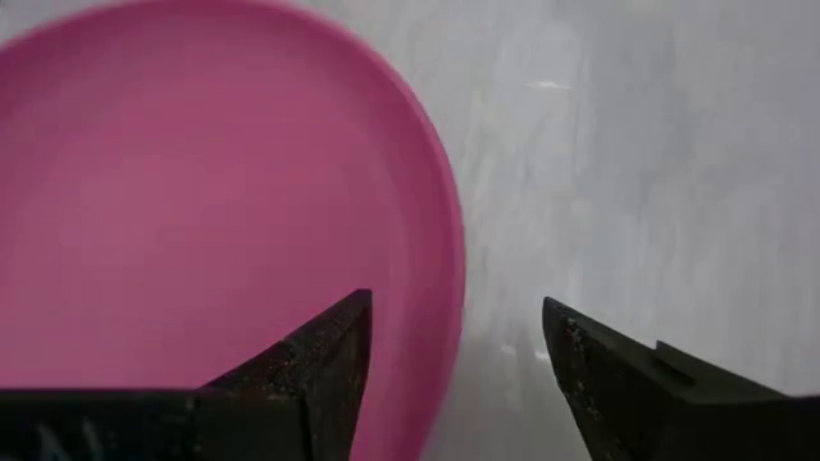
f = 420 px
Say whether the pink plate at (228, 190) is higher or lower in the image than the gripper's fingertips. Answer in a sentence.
In the image, the pink plate at (228, 190) appears higher than the gripper's fingertips.
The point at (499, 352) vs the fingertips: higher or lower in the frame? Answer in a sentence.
The point at (499, 352) is lower in the frame.
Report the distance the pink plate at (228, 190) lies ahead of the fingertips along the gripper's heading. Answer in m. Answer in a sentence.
The approach depth from the fingertips to the pink plate at (228, 190) is about 0.041 meters.
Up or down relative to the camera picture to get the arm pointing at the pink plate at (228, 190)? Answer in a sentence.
For the jaws to point directly at the pink plate at (228, 190), the camera frame direction is up.
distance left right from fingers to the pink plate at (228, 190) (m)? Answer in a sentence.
I need to move sideways to line up with the pink plate at (228, 190), and the move is 0.073 meters left.
